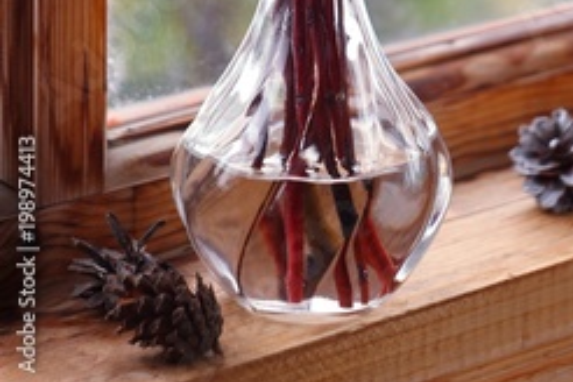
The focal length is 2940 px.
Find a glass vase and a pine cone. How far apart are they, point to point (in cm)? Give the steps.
Glass vase: pixel (313, 115), depth: about 119.9 cm
Pine cone: pixel (150, 296), depth: about 120.8 cm
Offset in the image plane: about 10.1 cm
Depth offset = 120.8 - 119.9 = 0.9 cm
Distance = sqrt(offset in the image plane^2 + depth offset^2) = sqrt(10.1^2 + 0.9^2) = 10.1 cm
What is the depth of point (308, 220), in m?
1.193
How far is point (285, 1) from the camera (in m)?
1.212
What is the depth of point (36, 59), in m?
1.241
